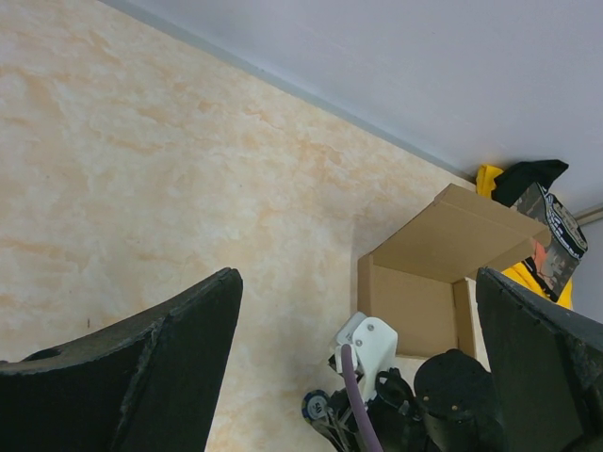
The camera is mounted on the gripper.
Say whether the arm needs to shift left or right to align with the box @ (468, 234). Tell me briefly.
=> Right, as far as I can tell.
tcp to the box along the approach axis, how far
Answer in metres. Tell me briefly.
=> 0.271 m.
